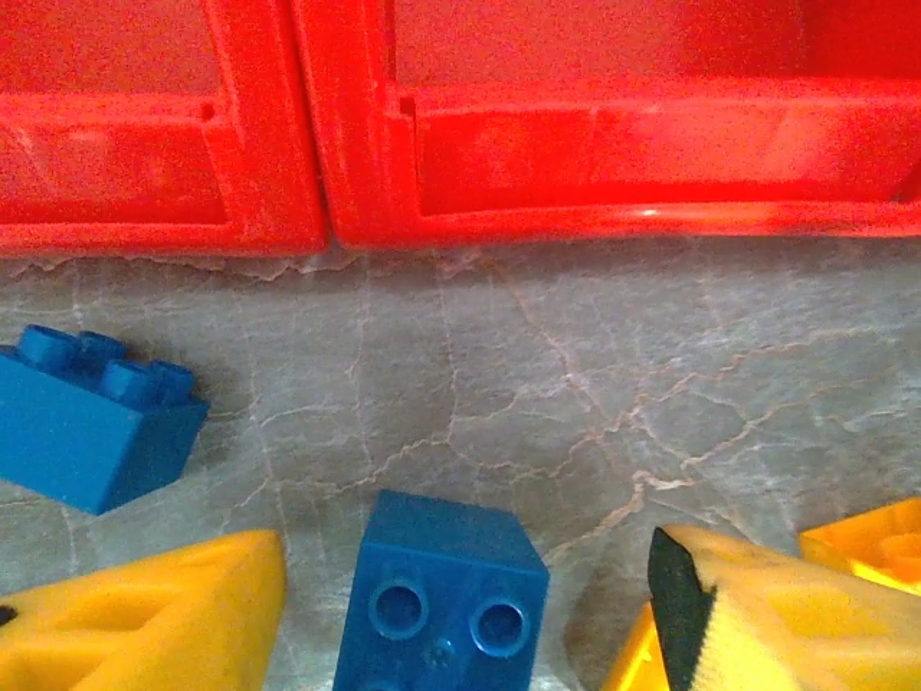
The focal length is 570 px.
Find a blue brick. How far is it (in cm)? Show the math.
Location: (439, 598)
Edges: (351, 588), (540, 622)
Size in the image = √((540 - 351)² + (622 - 588)²) = 192 px
Physical size ≈ 3.1 cm
Depth = focal length · physical size / size in the image = 570 · 3.1 / 192 = 9.2 cm
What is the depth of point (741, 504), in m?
0.133
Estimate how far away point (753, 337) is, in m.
0.135
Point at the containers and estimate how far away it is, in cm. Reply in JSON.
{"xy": [648, 144], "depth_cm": 9.2}
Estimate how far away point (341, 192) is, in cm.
9.1
